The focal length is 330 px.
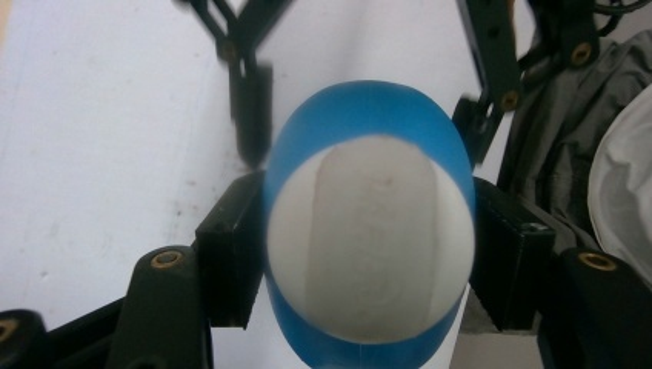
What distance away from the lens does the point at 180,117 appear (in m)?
0.325

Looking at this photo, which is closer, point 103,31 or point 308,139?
point 308,139

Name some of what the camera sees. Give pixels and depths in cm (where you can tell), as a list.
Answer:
- white cap [368, 237]: 6.9 cm
- bottle [368, 108]

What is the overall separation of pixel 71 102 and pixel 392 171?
37.8 cm

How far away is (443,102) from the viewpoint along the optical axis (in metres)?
0.323

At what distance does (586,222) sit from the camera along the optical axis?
0.419 m

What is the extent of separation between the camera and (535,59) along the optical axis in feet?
0.378

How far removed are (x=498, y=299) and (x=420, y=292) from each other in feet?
0.079

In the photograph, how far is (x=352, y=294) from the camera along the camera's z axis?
7.0 cm

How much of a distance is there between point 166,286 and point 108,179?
12.60 inches

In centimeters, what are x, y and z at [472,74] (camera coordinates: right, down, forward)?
(14.2, -10.7, 32.2)

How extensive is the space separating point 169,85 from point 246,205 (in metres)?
0.295

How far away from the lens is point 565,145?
43.0 centimetres

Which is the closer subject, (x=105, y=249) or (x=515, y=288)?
(x=515, y=288)

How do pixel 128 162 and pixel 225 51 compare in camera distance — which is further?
pixel 128 162

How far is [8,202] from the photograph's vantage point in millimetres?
327

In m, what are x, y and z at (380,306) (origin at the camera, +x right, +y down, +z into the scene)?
(0.011, 0.026, 0.070)

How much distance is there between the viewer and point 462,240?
0.226 feet
